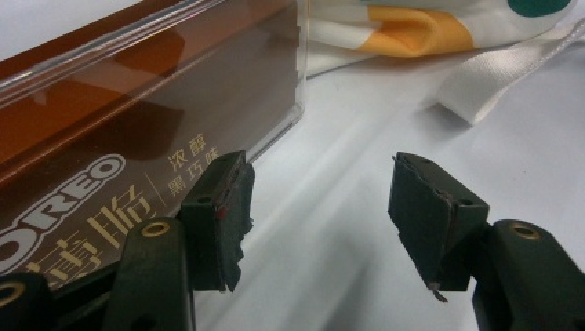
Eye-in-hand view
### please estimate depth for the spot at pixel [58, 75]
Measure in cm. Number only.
6.6

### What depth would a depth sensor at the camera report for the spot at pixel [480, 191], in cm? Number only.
13.7

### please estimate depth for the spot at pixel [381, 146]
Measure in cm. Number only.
15.3

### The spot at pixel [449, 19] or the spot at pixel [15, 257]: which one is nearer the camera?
spot at pixel [15, 257]

